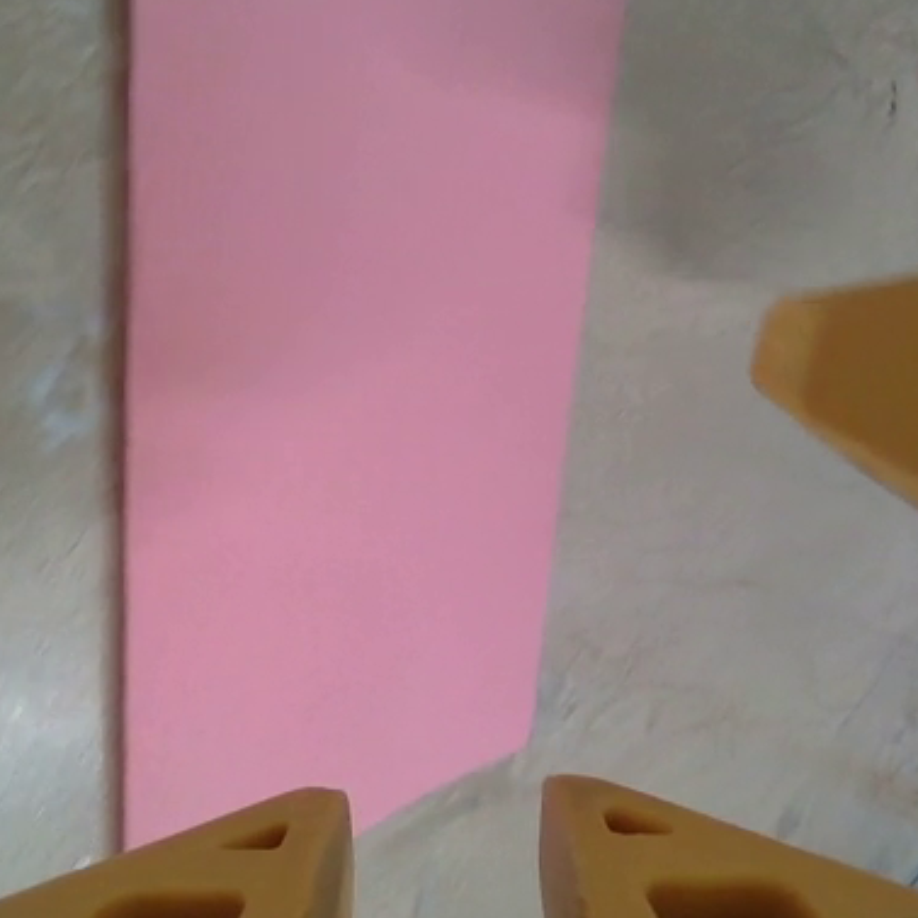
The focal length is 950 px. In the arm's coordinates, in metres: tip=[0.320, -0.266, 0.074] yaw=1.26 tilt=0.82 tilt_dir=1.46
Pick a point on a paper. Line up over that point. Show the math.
Paper: at (355, 363)
Going straight down, the gripper lands at: (138, 634)
Gap right in the image ~ 0.040 m
Gap up in the image ~ 0.033 m
Image right, in the arm's axes = (cos(yaw), sin(yaw)) = (cos(1.26), sin(1.26)) = (0.306, 0.952)
Image up, in the arm's axes = (-sin(yaw), cos(yaw)) = (-0.952, 0.306)
Move = gap right * image right + gap up * image up = 0.040 * (0.306, 0.952) + 0.033 * (-0.952, 0.306) = (-0.019, 0.048) m
Target = tip + move = (0.320, -0.266) + (-0.019, 0.048) = (0.301, -0.218) m
Distance to move = sqrt((-0.019)**2 + 0.048**2) = 0.052 m
Lined up before moving (within 0.02 m)? 0.052 >= 0.02, so no
